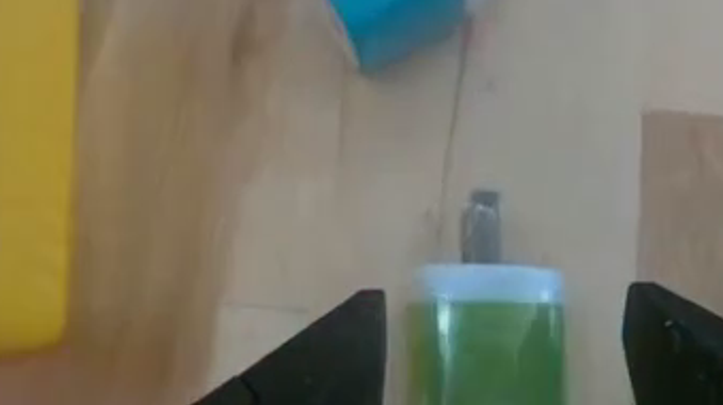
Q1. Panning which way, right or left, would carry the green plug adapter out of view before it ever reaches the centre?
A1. Left

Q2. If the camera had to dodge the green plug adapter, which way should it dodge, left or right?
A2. Left

